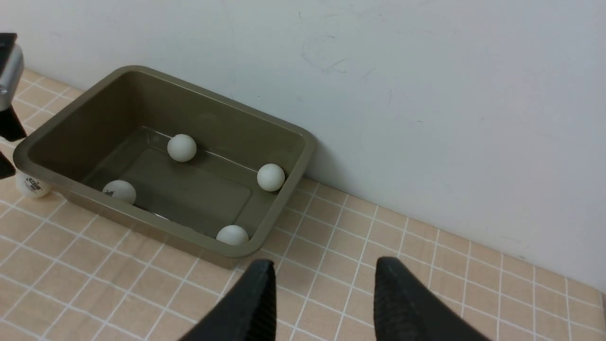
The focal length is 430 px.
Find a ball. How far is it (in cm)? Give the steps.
Position in the image: (182, 147)
Edges: (167, 148), (196, 148)
Span in pixels = 196 − 167 = 29 px
Real span ≈ 4.0 cm
Depth = focal length × real span ÷ span in pixels = 430 × 4.0 ÷ 29 = 59.3 cm
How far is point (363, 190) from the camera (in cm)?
65.4
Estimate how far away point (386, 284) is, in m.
0.10
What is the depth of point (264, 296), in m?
0.10
